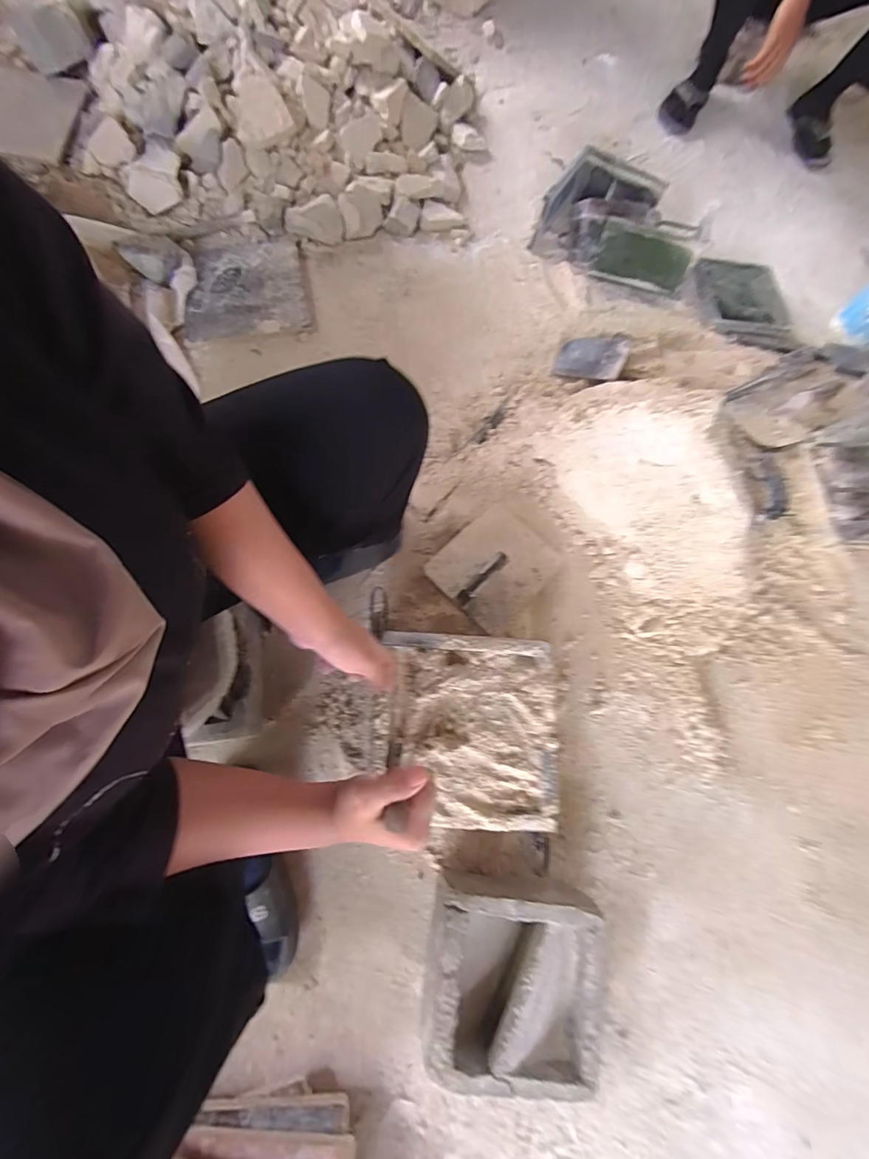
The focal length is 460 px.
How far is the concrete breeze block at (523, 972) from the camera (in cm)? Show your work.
Edge pixels: (512, 880), (512, 1098)
Physical size: about 28.5 cm
Apparent size = 1098 - 880 = 218 px
Depth = focal length * physical size / apparent size = 460 * 28.5 / 218 = 60.1 cm
